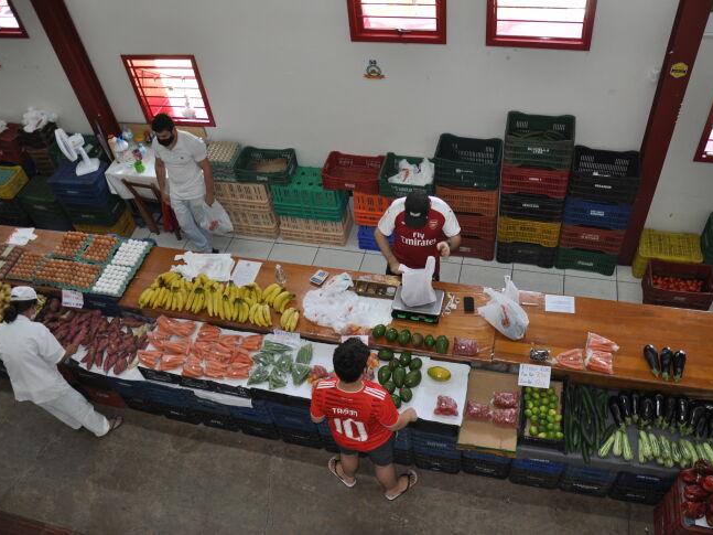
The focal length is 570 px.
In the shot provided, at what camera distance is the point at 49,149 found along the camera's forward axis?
26.0 feet

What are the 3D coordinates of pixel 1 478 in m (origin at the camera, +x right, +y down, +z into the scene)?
(-3.63, 2.15, 5.81)

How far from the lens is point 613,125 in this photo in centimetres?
612

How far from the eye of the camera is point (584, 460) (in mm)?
4547

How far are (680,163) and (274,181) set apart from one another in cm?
467

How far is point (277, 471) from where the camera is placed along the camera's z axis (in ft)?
18.3

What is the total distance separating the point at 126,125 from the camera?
7954 millimetres

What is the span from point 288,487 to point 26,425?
309 centimetres

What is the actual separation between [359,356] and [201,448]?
9.18 ft

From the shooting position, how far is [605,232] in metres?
6.45

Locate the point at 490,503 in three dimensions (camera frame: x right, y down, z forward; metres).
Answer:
(1.21, 2.12, 5.14)

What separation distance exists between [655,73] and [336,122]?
350 cm

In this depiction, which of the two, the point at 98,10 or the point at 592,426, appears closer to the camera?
the point at 592,426

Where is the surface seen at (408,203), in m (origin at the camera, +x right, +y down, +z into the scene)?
(0.44, -0.54, 4.86)

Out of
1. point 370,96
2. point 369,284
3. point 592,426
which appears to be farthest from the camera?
point 370,96

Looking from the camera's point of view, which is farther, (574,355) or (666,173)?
(666,173)

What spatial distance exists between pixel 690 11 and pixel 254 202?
17.0ft

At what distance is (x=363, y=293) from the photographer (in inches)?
216

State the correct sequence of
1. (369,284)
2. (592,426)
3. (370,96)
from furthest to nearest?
(370,96)
(369,284)
(592,426)

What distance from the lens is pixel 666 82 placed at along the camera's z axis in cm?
552

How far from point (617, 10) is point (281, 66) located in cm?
361

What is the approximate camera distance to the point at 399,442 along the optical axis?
511 cm
